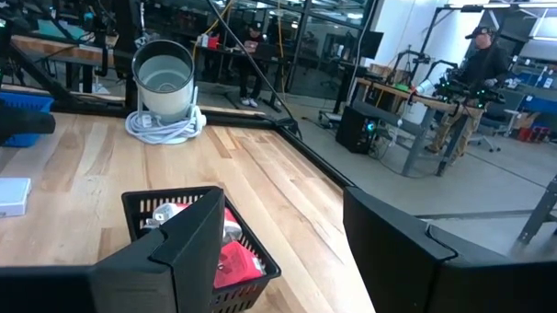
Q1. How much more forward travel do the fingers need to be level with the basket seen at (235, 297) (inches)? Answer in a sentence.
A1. Only counting the approach direction, the basket seen at (235, 297) is forward of the fingertip plane by 3.9 inches.

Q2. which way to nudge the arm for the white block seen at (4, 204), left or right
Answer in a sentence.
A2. Relative to my fingers, the white block seen at (4, 204) is on my left.

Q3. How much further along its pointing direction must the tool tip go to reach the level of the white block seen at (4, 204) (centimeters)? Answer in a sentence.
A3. Depth-wise, along the approach, the white block seen at (4, 204) lies in front of the fingers by 18.5 centimeters.

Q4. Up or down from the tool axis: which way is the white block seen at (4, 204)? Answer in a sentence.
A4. To aim directly at the white block seen at (4, 204), the end effector must shift, in its own frame, down.

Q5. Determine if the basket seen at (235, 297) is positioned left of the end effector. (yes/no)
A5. yes

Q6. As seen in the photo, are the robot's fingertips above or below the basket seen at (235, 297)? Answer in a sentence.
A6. In the photo, the robot's fingertips are above the basket seen at (235, 297).

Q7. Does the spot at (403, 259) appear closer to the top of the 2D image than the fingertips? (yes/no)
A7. No.

